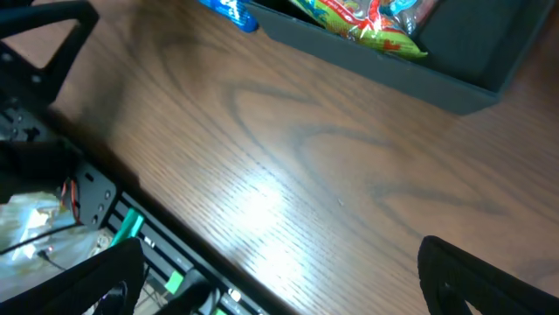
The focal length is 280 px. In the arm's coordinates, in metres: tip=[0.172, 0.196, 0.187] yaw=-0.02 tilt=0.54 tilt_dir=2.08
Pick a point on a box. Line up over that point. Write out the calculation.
Box: pixel (476, 35)
Spot straight below the gripper: (335, 196)
Gap right in the picture ≈ 0.126 m
Gap up in the picture ≈ 0.147 m
Picture right, in the arm's axes = (cos(yaw), sin(yaw)) = (cos(-0.02), sin(-0.02)) = (1.000, -0.020)
Picture up, in the arm's axes = (-sin(yaw), cos(yaw)) = (0.020, 1.000)
Move = gap right × picture right + gap up × picture up = 0.126 × (1.000, -0.020) + 0.147 × (0.020, 1.000) = (0.129, 0.144) m
New position = tip + move = (0.172, 0.196) + (0.129, 0.144) = (0.301, 0.340) m
Distance to move = √(0.129² + 0.144²) = 0.193 m
Lined up before the move (within 0.02 m)? 0.193 ≥ 0.02, so no
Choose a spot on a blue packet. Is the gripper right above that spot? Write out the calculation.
Blue packet: pixel (239, 17)
Spot straight below the gripper: (335, 196)
Gap right in the picture ≈ -0.093 m
Gap up in the picture ≈ 0.183 m
Picture right, in the arm's axes = (cos(yaw), sin(yaw)) = (cos(-0.02), sin(-0.02)) = (1.000, -0.020)
Picture up, in the arm's axes = (-sin(yaw), cos(yaw)) = (0.020, 1.000)
Move = gap right × picture right + gap up × picture up = -0.093 × (1.000, -0.020) + 0.183 × (0.020, 1.000) = (-0.089, 0.185) m
New position = tip + move = (0.172, 0.196) + (-0.089, 0.185) = (0.083, 0.381) m
Distance to move = √((-0.089)² + 0.185²) = 0.205 m
Lined up (within 0.02 m)? 0.205 ≥ 0.02, so no
